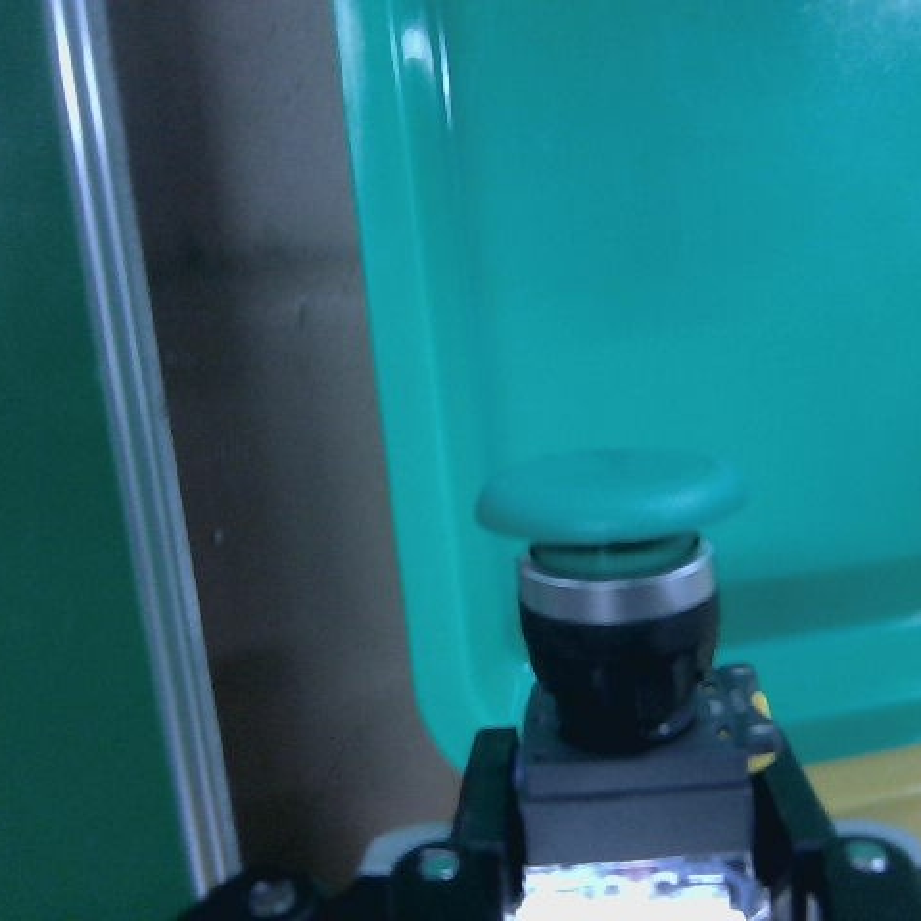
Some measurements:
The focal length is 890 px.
Give me the in-plane correction for aiming the gripper at the green-capped button seen at x=590, y=497. Use centimeters.

Left by 0.8 cm; up by 5.6 cm

I want to know how far the green-capped button seen at x=590, y=497 is from the camera. Use centimeters.

13.2 cm

